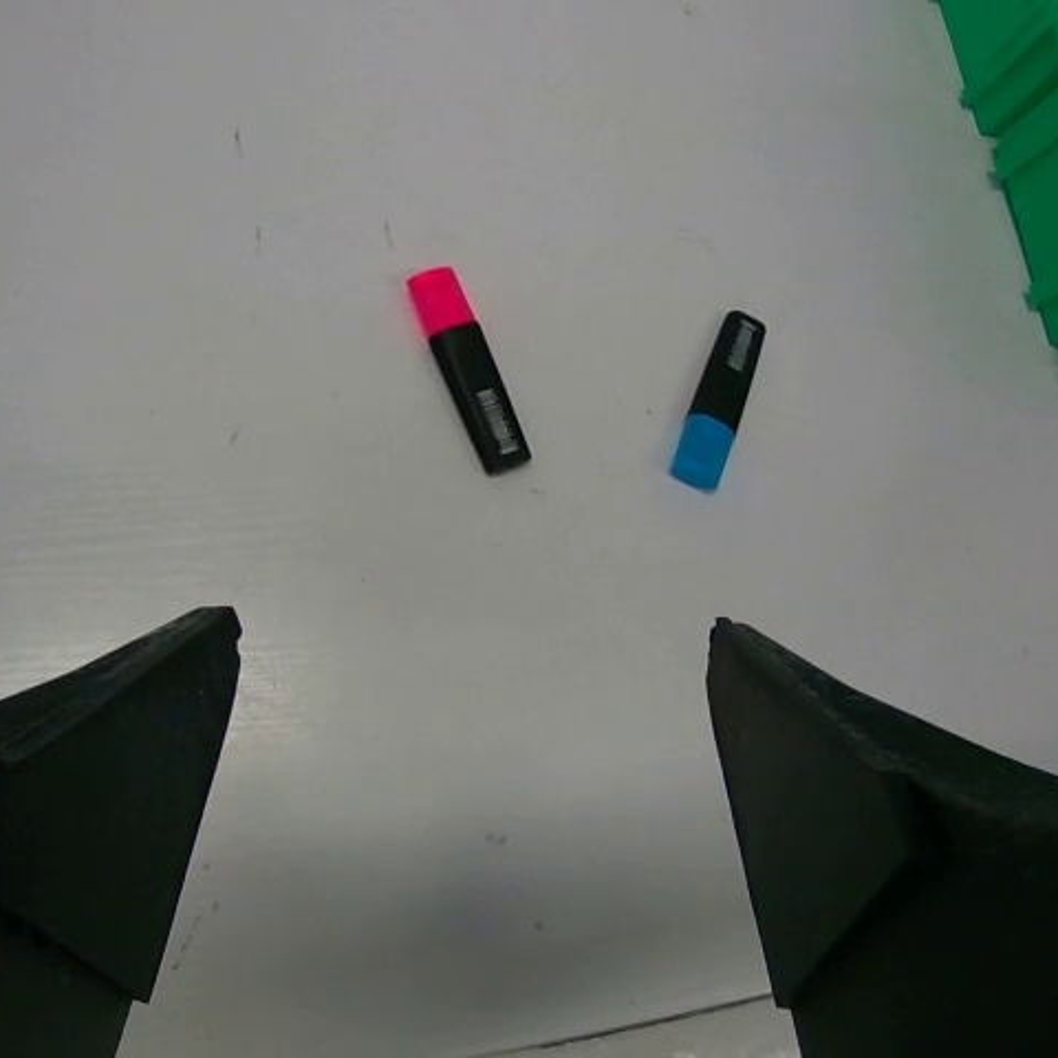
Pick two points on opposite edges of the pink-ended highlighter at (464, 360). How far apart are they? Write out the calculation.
Real span ≈ 10.3 cm
Edge pixels: (427, 273), (511, 467)
Span in pixels = √((511 - 427)² + (467 - 273)²) = 211 px
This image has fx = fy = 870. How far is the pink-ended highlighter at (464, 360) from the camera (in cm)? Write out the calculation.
Depth = focal length · real span / span in pixels = 870 · 10.3 / 211 = 42.5 cm
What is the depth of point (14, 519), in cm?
35.6
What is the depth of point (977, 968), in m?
0.066
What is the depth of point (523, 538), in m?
0.410
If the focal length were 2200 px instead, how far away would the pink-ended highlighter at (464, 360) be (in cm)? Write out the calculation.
Depth = focal length · real span / span in pixels = 2200 · 10.3 / 211 = 107.4 cm
